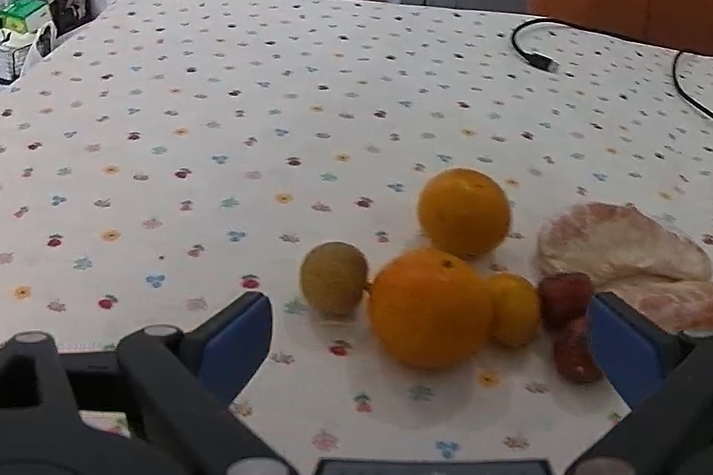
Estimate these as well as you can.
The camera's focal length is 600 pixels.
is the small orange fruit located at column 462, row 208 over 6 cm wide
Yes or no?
no
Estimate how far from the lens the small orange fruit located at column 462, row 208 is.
23.9 cm
